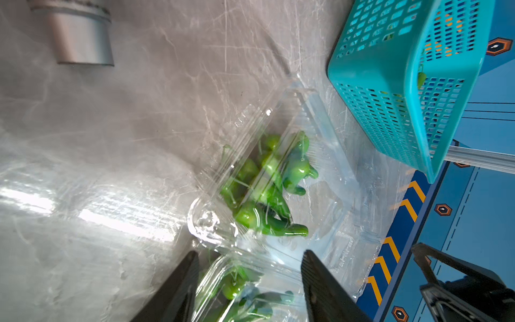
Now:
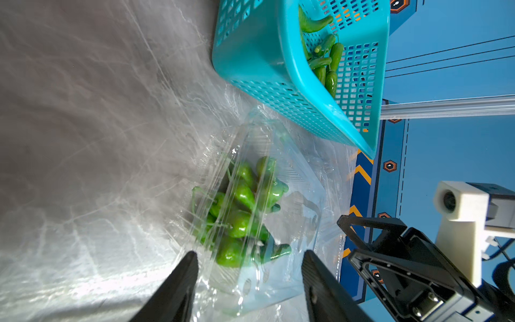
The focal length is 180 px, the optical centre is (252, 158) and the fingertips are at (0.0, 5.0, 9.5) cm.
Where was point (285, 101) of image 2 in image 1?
[373, 107]
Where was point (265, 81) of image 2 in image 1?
[369, 88]
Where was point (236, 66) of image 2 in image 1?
[347, 74]
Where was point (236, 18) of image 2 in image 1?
[361, 43]
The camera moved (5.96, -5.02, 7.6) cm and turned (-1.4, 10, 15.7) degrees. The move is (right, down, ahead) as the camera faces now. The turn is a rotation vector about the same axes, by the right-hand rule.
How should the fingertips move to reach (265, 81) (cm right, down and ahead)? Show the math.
Same point in image 1: (369, 88)
Lens distortion: small
Corrected for the turn = (369, 88) rotated by (1.4, -10, -15.7) degrees = (308, 66)
Shift in x = 308 - 265 = 43 px
Pixels from centre = 308 - 252 = 56 px
Depth = (focal length × move right - pixels from centre × move ahead) / shift = (180 × 5.96 - 56 × 7.6) / 43 = (1072.8 - 425.6) / 43 = 647.2 / 43 = 15.1 cm
Right of the camera ≈ 1.1 cm
Down from the camera ≈ -6.0 cm
From the fingertips = (right, down, depth) - fingertips = (1.1, -6.0, 15.1) - (0.0, 5.0, 9.5) = (1.1, -11.0, 5.6) cm
If I closed now, would that point be between the fingertips? no
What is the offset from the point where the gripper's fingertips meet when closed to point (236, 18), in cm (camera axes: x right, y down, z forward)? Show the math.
Same point in image 1: (361, 43)
Lens distortion: small
Corrected for the turn = (361, 43) rotated by (1.4, -10, -15.7) degrees = (291, 25)
Shift in x = 291 - 236 = 55 px
Pixels from centre = 291 - 252 = 39 px
Depth = (focal length × move right - pixels from centre × move ahead) / shift = (180 × 5.96 - 39 × 7.6) / 55 = (1072.8 - 296.4) / 55 = 776.4 / 55 = 14.1 cm
Right of the camera ≈ -1.2 cm
Down from the camera ≈ -10.3 cm
From the fingertips = (right, down, depth) - fingertips = (-1.2, -10.3, 14.1) - (0.0, 5.0, 9.5) = (-1.2, -15.3, 4.6) cm
If I closed now, would that point be between the fingertips? no
